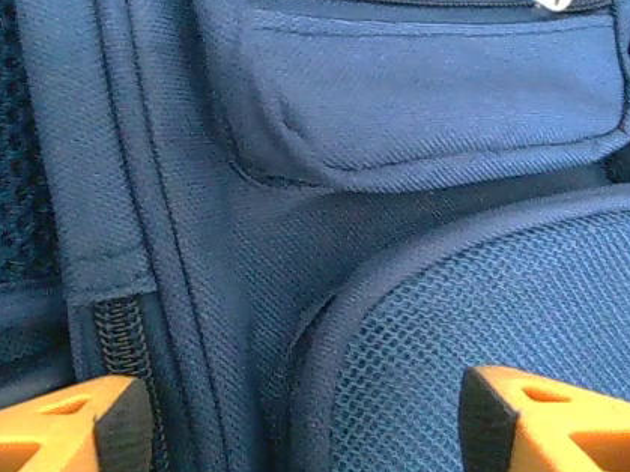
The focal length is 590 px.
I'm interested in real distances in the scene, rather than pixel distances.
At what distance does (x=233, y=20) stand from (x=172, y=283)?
43 millimetres

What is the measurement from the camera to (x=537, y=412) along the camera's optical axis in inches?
3.01

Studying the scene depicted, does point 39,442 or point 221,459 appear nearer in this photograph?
point 39,442

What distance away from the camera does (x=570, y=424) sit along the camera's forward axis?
7.4cm

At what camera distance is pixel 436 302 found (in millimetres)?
110

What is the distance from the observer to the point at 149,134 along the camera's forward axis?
0.299 feet

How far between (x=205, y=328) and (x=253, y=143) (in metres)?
0.032

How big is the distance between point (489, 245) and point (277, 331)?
44 mm

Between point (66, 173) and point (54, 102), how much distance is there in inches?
0.43

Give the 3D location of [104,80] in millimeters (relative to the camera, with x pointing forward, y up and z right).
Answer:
(89, 24, -33)

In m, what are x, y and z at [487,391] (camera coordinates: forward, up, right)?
(0.084, -0.021, 0.024)

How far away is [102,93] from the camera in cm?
8.9

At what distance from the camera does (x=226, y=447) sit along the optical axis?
0.330 ft

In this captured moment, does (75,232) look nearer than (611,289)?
Yes

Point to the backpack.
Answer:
(420, 96)

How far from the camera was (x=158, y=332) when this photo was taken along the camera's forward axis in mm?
96

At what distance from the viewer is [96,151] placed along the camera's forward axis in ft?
0.293
